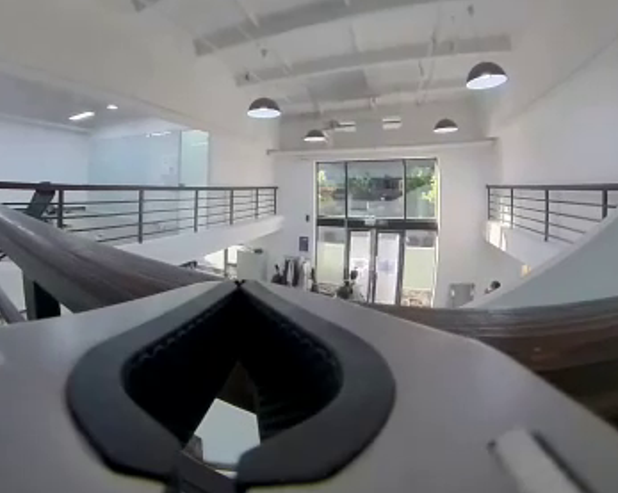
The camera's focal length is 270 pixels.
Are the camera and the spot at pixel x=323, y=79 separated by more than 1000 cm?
no
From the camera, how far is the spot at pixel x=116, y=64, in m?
It's 2.073 m away.
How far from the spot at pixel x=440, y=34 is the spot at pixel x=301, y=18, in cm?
That's roughly 204.8 cm.
